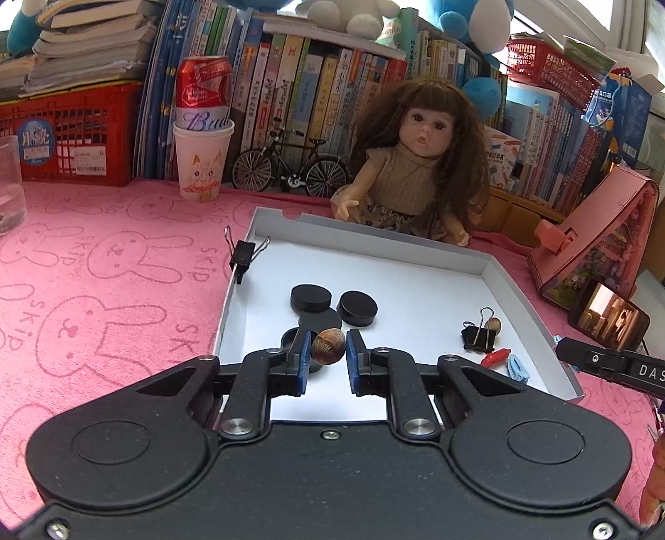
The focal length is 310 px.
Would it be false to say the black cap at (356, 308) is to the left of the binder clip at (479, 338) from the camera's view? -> No.
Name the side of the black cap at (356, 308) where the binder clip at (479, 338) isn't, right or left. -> Left.
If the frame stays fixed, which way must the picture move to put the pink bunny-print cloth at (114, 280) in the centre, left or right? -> Right.
